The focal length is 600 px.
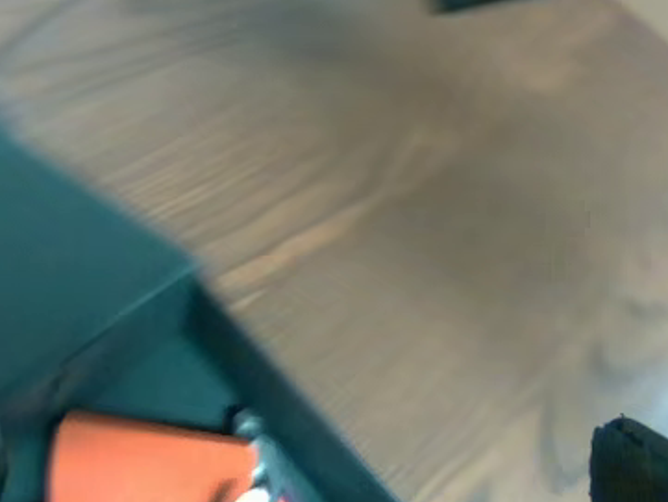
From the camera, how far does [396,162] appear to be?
0.491 meters

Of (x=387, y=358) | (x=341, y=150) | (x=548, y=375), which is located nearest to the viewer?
(x=387, y=358)

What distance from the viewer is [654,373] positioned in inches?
18.58

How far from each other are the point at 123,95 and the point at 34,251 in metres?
0.176

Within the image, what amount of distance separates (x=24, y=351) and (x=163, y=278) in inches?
2.66

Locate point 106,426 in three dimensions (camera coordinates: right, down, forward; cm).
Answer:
(-11.3, 8.7, 29.2)

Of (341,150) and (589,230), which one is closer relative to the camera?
(341,150)

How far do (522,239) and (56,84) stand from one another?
1.234 feet

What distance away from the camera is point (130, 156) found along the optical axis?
0.407m

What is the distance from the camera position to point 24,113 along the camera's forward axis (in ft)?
1.295

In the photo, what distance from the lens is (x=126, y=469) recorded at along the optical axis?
28.4 centimetres

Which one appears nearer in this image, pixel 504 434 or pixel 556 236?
pixel 504 434

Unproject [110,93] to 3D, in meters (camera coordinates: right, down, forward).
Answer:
(-0.164, -0.115, 0.427)

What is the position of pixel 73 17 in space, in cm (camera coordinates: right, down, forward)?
(-20.3, -18.2, 45.0)

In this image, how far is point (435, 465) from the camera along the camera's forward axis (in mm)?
374

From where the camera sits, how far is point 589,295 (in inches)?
19.29

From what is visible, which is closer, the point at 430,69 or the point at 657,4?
the point at 430,69

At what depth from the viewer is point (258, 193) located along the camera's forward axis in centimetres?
42.9

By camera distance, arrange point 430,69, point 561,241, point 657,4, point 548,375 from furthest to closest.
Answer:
point 657,4
point 430,69
point 561,241
point 548,375

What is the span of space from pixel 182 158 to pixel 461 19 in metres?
0.361

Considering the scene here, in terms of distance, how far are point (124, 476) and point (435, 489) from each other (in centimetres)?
18.4

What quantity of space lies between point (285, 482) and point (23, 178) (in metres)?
0.233

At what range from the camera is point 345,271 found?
42.1 centimetres
